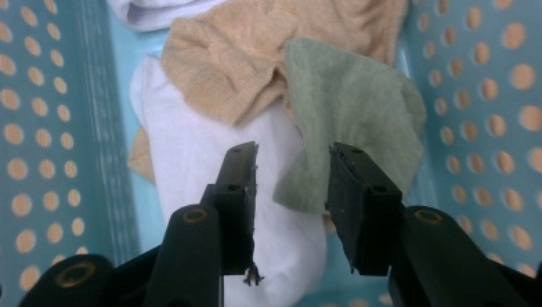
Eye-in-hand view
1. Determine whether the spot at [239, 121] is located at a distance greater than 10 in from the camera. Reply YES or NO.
NO
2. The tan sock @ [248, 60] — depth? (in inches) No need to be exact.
6 in
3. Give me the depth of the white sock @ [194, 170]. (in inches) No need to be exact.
6 in
